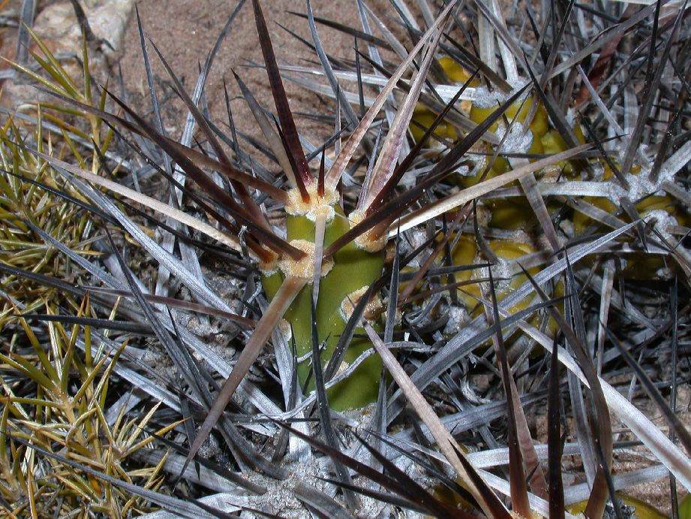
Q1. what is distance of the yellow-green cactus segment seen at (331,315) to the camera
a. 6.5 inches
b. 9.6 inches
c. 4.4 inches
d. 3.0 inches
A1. a

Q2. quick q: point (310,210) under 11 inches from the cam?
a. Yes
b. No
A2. a

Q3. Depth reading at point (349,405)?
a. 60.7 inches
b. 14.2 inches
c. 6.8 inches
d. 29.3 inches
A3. c

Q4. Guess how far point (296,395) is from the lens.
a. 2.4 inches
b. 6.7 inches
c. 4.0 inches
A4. b

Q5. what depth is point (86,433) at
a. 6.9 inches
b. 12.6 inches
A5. a

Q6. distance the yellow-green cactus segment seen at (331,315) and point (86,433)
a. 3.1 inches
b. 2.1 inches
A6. b

